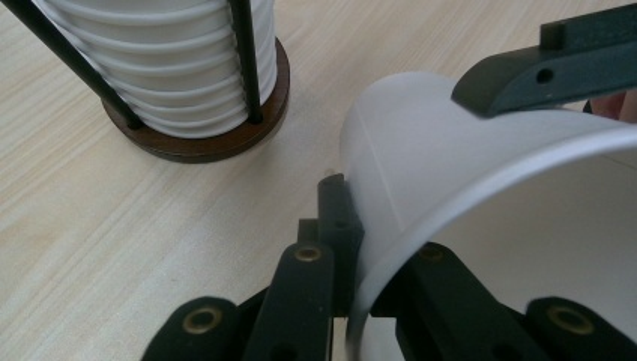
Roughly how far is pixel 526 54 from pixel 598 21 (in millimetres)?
23

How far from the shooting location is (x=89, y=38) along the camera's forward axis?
11.1 centimetres

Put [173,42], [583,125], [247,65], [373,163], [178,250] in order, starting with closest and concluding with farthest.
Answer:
1. [583,125]
2. [373,163]
3. [173,42]
4. [247,65]
5. [178,250]

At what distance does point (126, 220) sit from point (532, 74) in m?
0.183

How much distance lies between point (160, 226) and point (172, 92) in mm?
74

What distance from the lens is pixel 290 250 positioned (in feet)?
0.237

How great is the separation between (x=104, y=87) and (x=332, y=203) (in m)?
0.119

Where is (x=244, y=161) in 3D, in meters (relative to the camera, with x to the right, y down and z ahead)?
(-0.043, -0.011, 0.188)

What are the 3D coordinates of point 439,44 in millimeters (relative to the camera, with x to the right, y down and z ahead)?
(87, -99, 236)

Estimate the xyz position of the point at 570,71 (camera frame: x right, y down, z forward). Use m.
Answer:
(0.062, -0.027, 0.079)

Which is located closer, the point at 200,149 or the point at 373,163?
the point at 373,163

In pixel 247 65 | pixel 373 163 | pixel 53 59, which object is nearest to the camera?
pixel 373 163

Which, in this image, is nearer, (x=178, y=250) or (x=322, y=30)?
(x=178, y=250)

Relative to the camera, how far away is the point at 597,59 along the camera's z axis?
3.06 inches

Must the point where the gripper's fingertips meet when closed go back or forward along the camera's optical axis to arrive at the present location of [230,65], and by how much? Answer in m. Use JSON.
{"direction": "forward", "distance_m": 0.022}

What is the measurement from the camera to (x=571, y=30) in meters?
0.077

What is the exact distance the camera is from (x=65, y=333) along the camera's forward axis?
15.1 centimetres

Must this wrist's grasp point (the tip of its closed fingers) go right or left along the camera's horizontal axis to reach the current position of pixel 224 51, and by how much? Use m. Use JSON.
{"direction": "left", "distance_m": 0.046}

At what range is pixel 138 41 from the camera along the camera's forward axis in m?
0.109

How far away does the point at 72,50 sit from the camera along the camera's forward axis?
0.118m

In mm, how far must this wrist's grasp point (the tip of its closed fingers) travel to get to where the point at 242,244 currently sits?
82

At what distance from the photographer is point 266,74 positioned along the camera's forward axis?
0.169 m

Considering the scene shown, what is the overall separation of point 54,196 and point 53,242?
2.5 cm

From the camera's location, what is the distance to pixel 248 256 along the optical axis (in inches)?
6.76

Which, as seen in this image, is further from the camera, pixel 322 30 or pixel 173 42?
pixel 322 30

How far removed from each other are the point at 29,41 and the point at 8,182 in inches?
3.60

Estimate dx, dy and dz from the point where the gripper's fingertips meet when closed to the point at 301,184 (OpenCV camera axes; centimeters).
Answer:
(-2.0, -0.6, 7.5)
